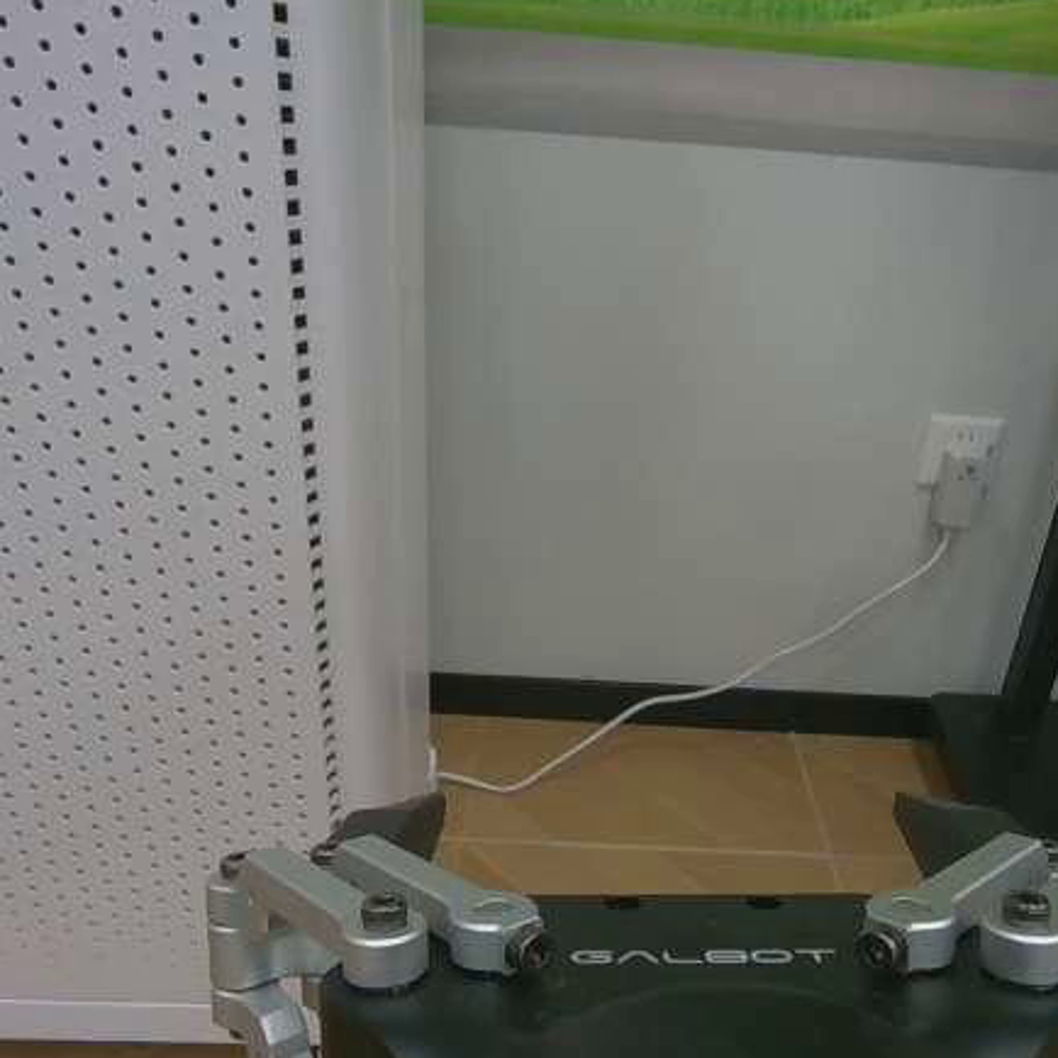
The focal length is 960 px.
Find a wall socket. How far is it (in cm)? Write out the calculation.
Pixel: (969, 437)
Opposite edges: (922, 448), (995, 453)
Span in the image = √((995 − 922)² + (453 − 448)²) = 73 px
Real span ≈ 8.1 cm
Distance from the camera = focal length × real span ÷ span in the image = 960 × 8.1 ÷ 73 = 106.5 cm
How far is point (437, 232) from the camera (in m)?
0.976
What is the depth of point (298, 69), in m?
0.445
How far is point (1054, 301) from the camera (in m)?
1.019
